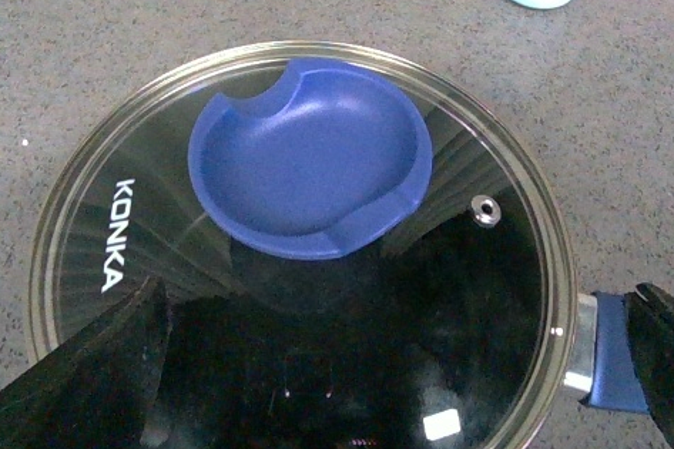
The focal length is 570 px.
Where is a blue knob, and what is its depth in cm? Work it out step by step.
Position in the image: (309, 160)
Endpoints: (203, 210), (419, 113)
Size in pixels = √((419 − 203)² + (210 − 113)²) = 237 px
True size ≈ 6.1 cm
Distance = focal length × true size / size in pixels = 570 × 6.1 / 237 = 14.7 cm
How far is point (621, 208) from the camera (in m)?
0.290
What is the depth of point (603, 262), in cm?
27.1
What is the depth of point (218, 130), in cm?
14.4
